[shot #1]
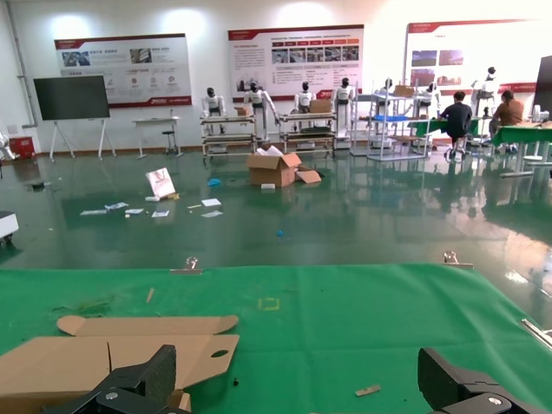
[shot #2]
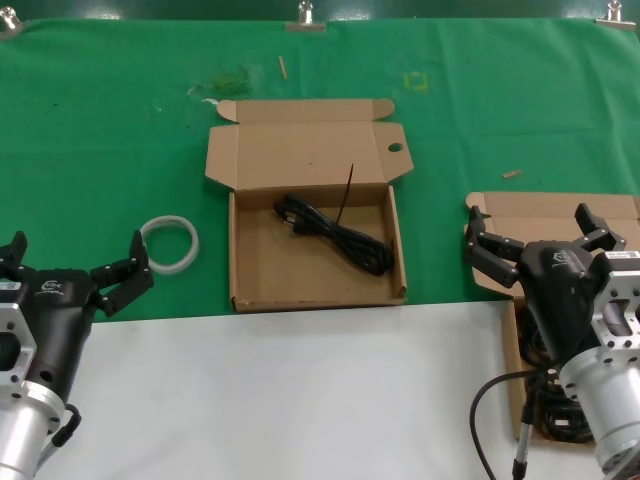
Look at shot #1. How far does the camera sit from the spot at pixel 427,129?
5.97 meters

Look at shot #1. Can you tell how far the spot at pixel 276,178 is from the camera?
4.26 meters

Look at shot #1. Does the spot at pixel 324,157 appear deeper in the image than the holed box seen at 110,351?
yes

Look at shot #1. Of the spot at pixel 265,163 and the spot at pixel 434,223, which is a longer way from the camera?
the spot at pixel 265,163

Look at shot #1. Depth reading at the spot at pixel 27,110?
6.12 meters

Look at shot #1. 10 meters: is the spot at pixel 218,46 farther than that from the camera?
no

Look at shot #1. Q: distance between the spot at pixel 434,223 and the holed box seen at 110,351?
3.55 meters

